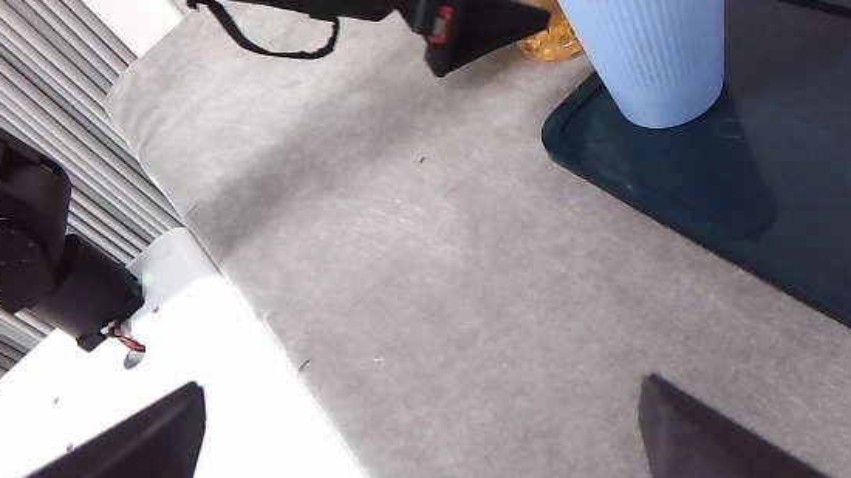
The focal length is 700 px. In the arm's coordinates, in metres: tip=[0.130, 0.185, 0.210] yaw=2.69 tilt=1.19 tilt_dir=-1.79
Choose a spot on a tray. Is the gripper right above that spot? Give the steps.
Tray: pixel (782, 174)
Going straight down, the gripper lands: below the image
Offset right in the image ≈ 0.094 m
Offset up in the image ≈ 0.184 m
Image right, in the arm's axes = (cos(yaw), sin(yaw)) = (cos(2.69), sin(2.69)) = (-0.900, 0.436)
Image up, in the arm's axes = (-sin(yaw), cos(yaw)) = (-0.436, -0.900)
Move = offset right × image right + offset up × image up = 0.094 × (-0.900, 0.436) + 0.184 × (-0.436, -0.900) = (-0.165, -0.125) m
Target = tip + move = (0.130, 0.185) + (-0.165, -0.125) = (-0.035, 0.060) m
Distance to move = √((-0.165)² + (-0.125)²) = 0.207 m
Lined up (within 0.02 m)? 0.207 ≥ 0.02, so no
